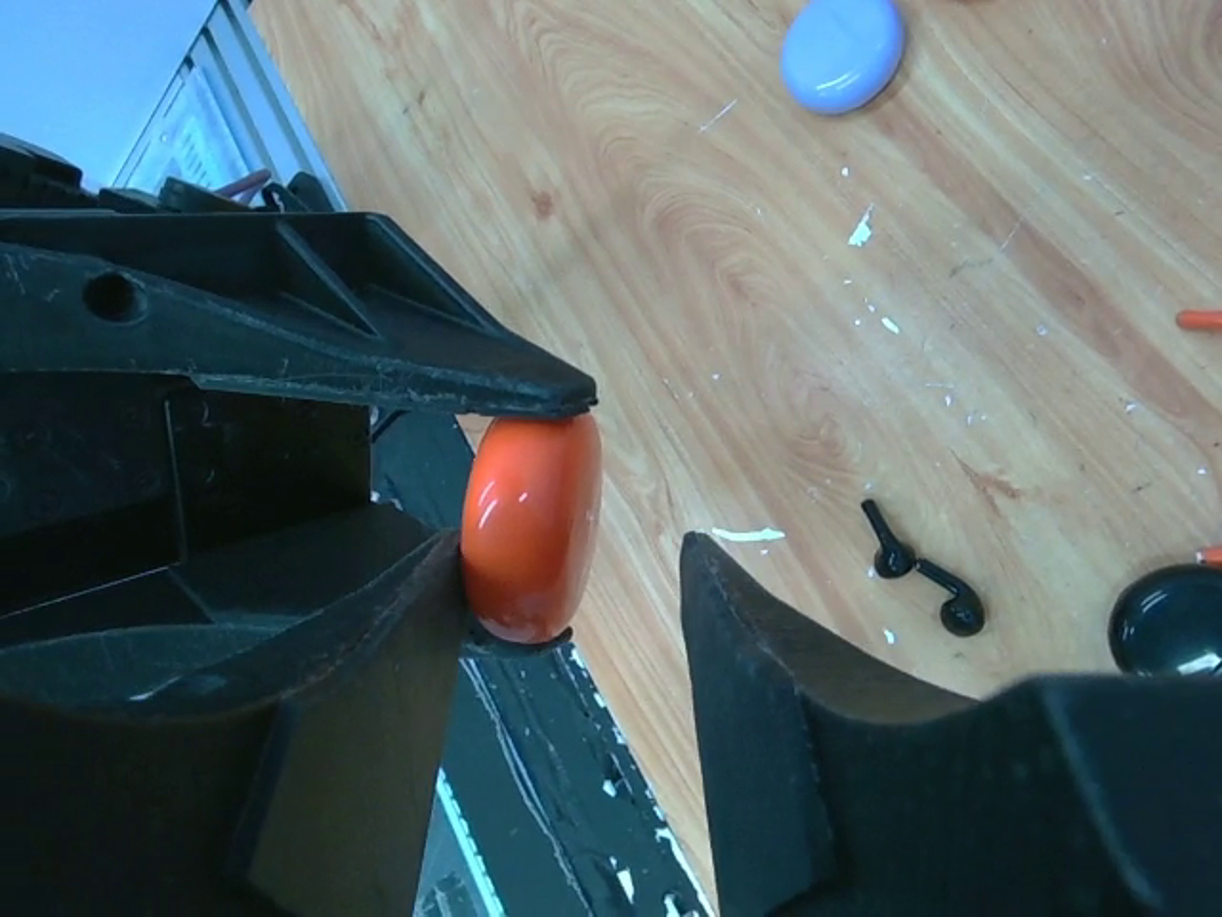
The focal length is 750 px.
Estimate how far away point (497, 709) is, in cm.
40.1
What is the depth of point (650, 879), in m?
0.347
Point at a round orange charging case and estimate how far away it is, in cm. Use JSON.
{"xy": [537, 472], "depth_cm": 13.0}
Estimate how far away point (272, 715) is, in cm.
6.2
